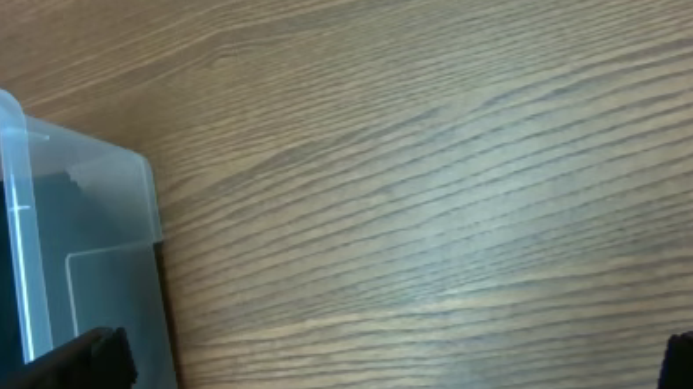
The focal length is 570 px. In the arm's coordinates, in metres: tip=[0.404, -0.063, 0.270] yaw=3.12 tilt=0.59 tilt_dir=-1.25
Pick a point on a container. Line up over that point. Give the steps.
Container: pixel (62, 282)
Going straight down, the gripper lands at: (494, 257)
Error right in the image: about -0.230 m
Error up in the image: about -0.012 m
Image right, in the arm's axes = (cos(yaw), sin(yaw)) = (cos(3.12), sin(3.12)) = (-1.000, 0.022)
Image up, in the arm's axes = (-sin(yaw), cos(yaw)) = (-0.022, -1.000)
Move = error right * image right + error up * image up = -0.230 * (-1.000, 0.022) + (-0.012) * (-0.022, -1.000) = (0.230, 0.007) m
New position = tip + move = (0.404, -0.063) + (0.230, 0.007) = (0.634, -0.056) m
Distance to move = sqrt(0.230^2 + 0.007^2) = 0.230 m
Lined up to begin with (within 0.02 m)? 0.230 >= 0.02, so no
